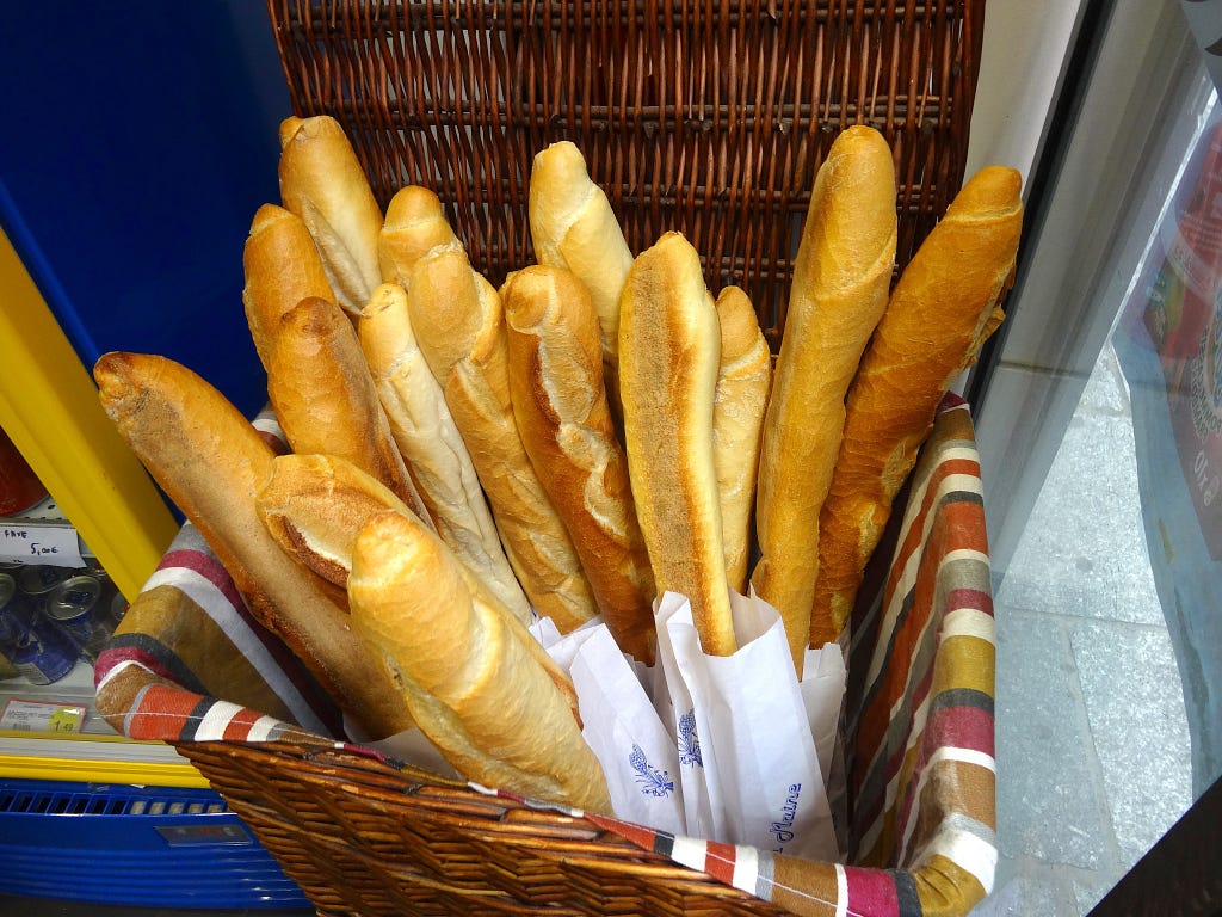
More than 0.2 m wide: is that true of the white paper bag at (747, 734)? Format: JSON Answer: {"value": false}
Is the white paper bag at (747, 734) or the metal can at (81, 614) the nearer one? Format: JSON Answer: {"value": "white paper bag"}
